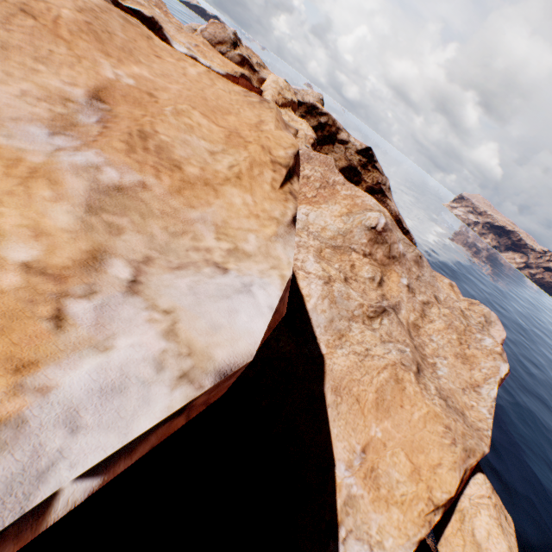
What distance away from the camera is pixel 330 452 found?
12.1 m

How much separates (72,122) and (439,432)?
1675 cm

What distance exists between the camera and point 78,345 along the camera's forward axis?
2.47 metres

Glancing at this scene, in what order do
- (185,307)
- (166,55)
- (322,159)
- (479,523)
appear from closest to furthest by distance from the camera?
(185,307) < (166,55) < (479,523) < (322,159)

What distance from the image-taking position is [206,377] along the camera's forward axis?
2840 mm

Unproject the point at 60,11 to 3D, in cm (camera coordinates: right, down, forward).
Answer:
(-433, -532, 555)

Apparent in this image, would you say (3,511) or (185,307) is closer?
(3,511)

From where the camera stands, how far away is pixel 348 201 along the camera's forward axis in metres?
24.8

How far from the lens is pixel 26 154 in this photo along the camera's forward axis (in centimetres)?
352

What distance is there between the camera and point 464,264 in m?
75.2

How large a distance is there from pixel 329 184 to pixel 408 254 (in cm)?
934

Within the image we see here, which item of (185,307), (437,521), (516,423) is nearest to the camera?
(185,307)

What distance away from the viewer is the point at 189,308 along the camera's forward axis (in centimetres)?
326

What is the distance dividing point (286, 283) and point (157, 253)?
2.04 m

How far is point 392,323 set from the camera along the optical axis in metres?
17.7

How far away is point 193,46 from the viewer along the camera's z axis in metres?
29.2

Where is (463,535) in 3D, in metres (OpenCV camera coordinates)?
(7.72, 10.67, 11.36)

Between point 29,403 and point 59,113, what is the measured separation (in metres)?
4.25

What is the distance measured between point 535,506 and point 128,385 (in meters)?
33.9

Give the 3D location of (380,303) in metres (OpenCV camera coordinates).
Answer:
(6.96, 1.81, 18.34)

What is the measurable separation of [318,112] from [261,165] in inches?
1932

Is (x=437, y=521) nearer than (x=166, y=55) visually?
No
